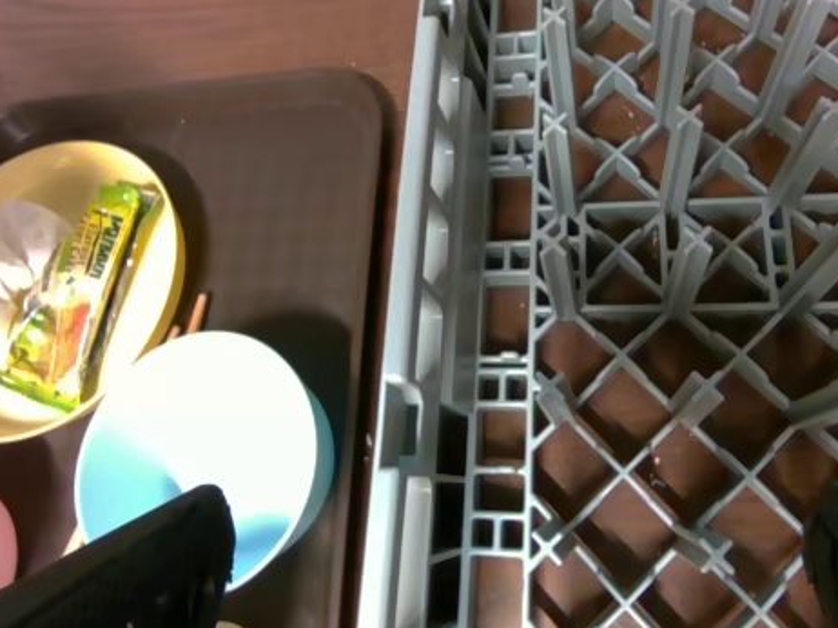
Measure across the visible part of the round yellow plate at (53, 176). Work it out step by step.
Actual size ≈ 17.3 cm
Opposite edges: (59, 144), (59, 425)
Size in pixels = 425 - 144 = 281 px
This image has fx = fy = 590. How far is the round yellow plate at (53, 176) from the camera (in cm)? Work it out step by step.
Distance = focal length · actual size / size in pixels = 590 · 17.3 / 281 = 36.3 cm
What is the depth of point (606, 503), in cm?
27.5
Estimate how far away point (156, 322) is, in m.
0.319
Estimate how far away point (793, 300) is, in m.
0.258
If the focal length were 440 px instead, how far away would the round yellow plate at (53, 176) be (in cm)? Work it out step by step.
Distance = focal length · actual size / size in pixels = 440 · 17.3 / 281 = 27.1 cm
